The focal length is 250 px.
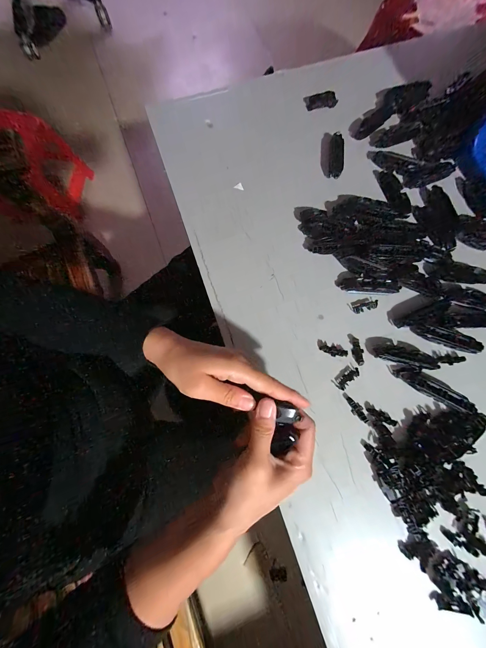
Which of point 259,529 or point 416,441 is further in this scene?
point 259,529

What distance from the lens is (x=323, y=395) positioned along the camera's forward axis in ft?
1.030

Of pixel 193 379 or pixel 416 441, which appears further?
pixel 416 441

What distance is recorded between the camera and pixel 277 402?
0.738 ft

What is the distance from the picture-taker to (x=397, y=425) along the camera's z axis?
302 millimetres

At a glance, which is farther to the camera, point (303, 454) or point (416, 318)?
point (416, 318)

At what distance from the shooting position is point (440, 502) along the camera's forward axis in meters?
0.283

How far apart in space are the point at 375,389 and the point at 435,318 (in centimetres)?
12.5

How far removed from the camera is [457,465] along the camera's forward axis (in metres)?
0.280

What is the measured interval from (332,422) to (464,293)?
0.252 metres

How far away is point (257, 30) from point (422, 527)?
78.1cm

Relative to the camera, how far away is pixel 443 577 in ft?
0.858

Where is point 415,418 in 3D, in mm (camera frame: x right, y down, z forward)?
(214, 117, 305)

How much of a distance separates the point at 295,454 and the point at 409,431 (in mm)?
178

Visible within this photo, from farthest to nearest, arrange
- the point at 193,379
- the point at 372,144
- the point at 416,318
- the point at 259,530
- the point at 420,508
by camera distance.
1. the point at 259,530
2. the point at 372,144
3. the point at 416,318
4. the point at 420,508
5. the point at 193,379

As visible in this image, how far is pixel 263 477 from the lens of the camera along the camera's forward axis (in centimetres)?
20.4

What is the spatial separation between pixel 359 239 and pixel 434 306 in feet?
0.441

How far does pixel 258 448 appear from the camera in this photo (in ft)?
0.687

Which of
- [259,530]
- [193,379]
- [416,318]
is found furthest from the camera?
[259,530]

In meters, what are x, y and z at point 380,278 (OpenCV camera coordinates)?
(0.184, -0.061, 0.329)

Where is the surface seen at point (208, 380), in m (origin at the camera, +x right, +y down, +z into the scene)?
(-0.031, 0.051, 0.220)

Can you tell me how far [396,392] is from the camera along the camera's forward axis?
312 millimetres

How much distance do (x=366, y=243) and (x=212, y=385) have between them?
279mm
